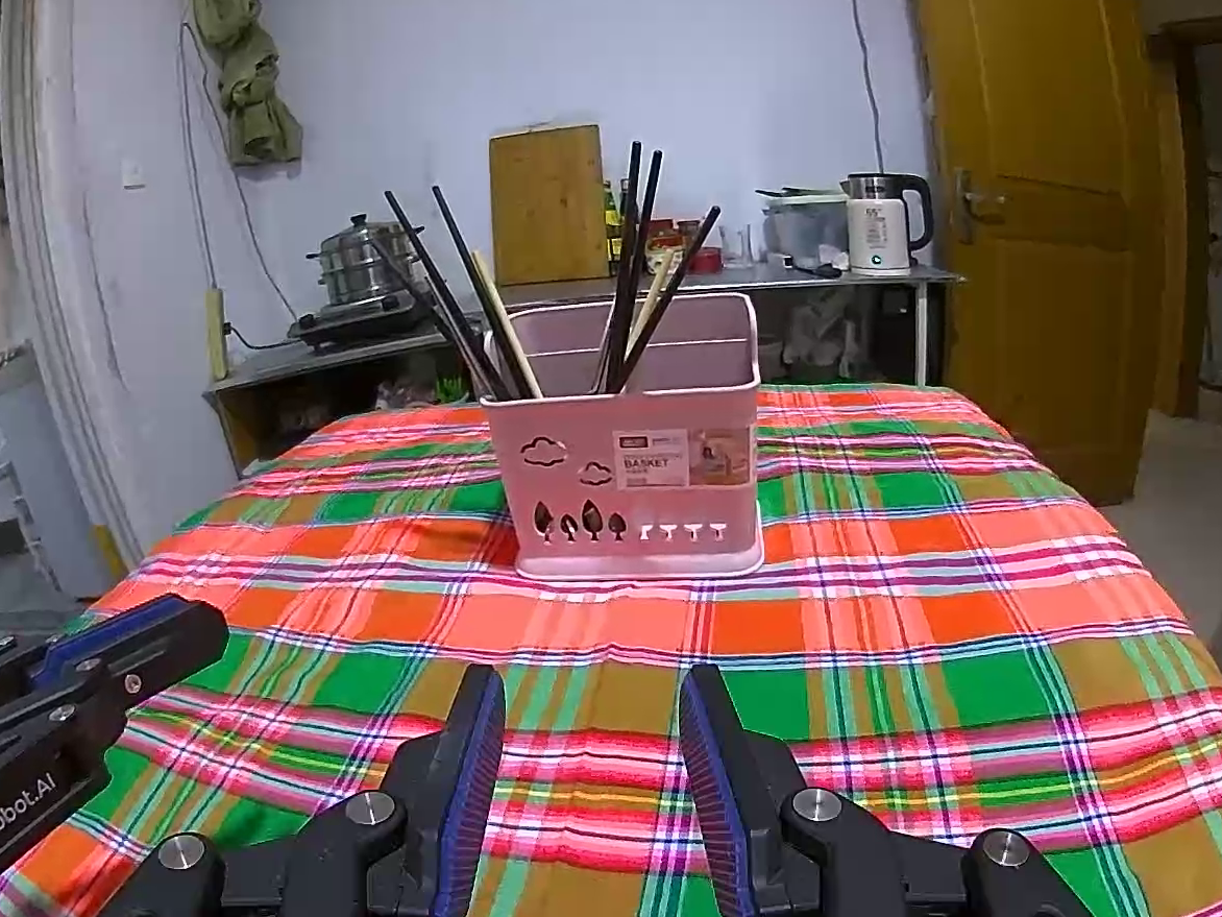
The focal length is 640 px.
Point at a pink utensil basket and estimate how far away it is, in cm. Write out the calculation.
Location: (640, 480)
Edges: (493, 446), (755, 432)
Size in the image = √((755 - 493)² + (446 - 432)²) = 262 px
Physical size ≈ 14.0 cm
Depth = focal length · physical size / size in the image = 640 · 14.0 / 262 = 34.2 cm
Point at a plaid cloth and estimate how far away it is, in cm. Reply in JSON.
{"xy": [958, 650], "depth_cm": 25.9}
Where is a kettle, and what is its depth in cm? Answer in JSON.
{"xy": [878, 216], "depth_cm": 119.3}
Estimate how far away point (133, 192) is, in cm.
106.5
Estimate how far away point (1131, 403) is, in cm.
143.0
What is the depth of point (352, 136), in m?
1.555
